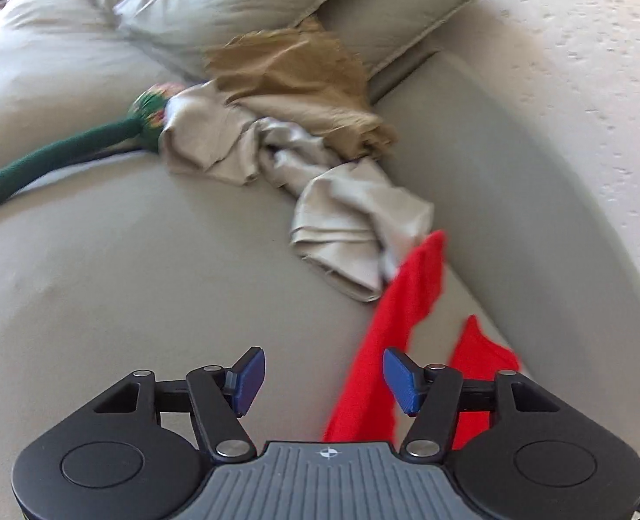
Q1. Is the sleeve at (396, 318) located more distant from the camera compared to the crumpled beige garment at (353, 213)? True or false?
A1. False

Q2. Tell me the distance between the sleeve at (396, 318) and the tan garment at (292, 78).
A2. ~0.317 metres

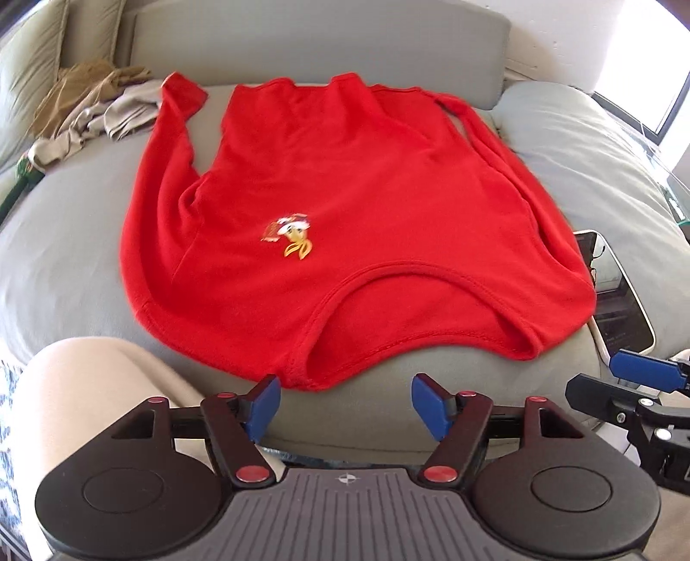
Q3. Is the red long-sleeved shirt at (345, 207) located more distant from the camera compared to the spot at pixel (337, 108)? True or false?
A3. False

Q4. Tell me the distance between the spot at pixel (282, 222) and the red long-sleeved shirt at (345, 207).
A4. ~0.061 metres

